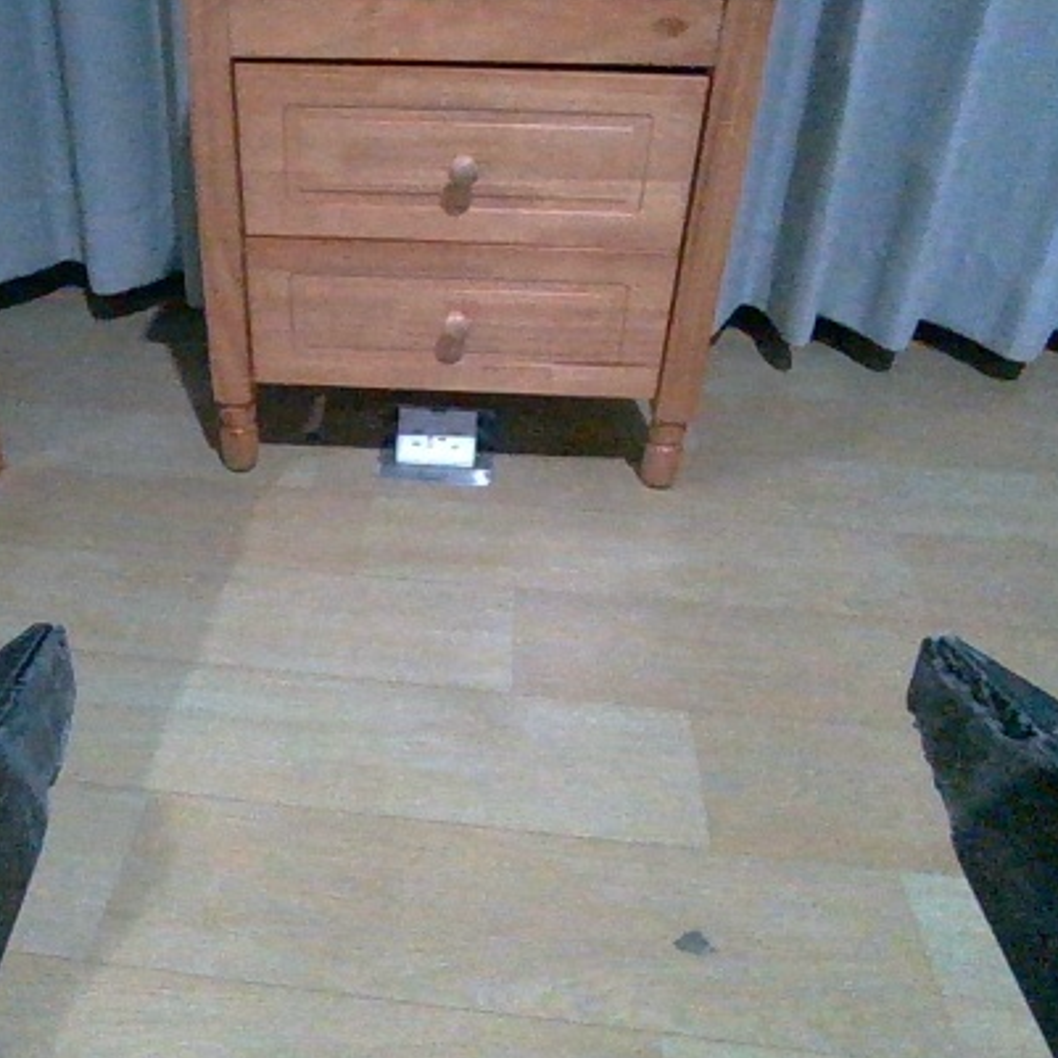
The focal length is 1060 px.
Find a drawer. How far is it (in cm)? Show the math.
Location: (354, 151)
Edges: (241, 148), (692, 164)
Apparent span = √((692 - 241)² + (164 - 148)²) = 451 px
Actual span ≈ 36.6 cm
Depth = focal length × actual span / apparent span = 1060 × 36.6 / 451 = 86.0 cm
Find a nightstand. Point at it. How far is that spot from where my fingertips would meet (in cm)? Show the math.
Where the fingertips would meet: at (484, 672), depth ≈ 10.2 cm
Nightstand: at (473, 120), depth ≈ 84.0 cm
Ahead = object depth - fingertip depth = 84.0 - 10.2 = 73.8 cm
Right of the fingertips ≈ 5.6 cm
Down from the fingertips ≈ -28.5 cm
Distance = √(ahead² + right² + down²) = √(73.8² + 5.6² + (-28.5)²) = 79.3 cm
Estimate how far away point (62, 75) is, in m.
1.14
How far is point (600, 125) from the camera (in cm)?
83.4
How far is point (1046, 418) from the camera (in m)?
1.16
